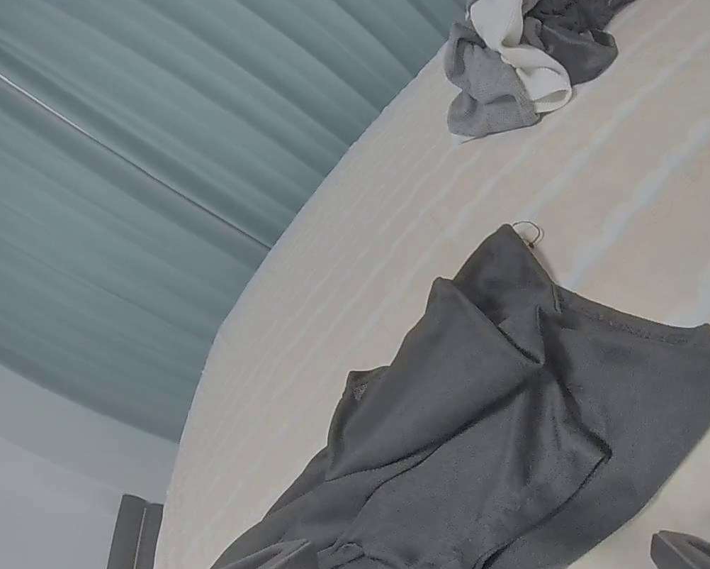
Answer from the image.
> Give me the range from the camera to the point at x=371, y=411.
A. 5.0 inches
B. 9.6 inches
B.
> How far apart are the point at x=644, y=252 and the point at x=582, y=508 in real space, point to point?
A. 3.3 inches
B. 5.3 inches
B.
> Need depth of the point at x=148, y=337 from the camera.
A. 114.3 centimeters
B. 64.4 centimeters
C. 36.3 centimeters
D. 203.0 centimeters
D.
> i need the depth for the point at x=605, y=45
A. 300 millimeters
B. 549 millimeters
A.
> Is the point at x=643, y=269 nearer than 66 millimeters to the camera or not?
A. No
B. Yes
A.
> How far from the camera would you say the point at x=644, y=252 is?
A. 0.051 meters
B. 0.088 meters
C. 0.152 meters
C.
